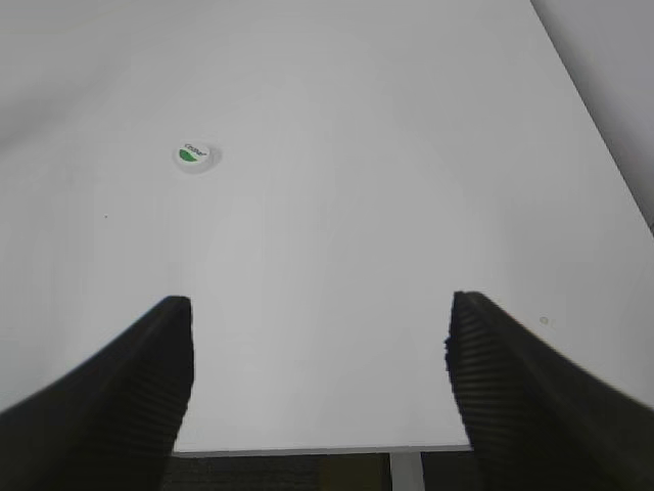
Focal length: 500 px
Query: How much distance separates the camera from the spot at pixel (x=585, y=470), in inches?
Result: About 2.5 inches.
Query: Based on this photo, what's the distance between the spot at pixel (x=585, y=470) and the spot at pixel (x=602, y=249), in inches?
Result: About 17.0 inches.
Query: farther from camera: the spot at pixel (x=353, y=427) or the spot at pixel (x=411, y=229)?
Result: The spot at pixel (x=411, y=229).
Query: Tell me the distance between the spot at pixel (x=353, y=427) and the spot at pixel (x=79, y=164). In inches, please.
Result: About 13.3 inches.
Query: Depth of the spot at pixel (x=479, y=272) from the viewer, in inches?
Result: About 16.6 inches.
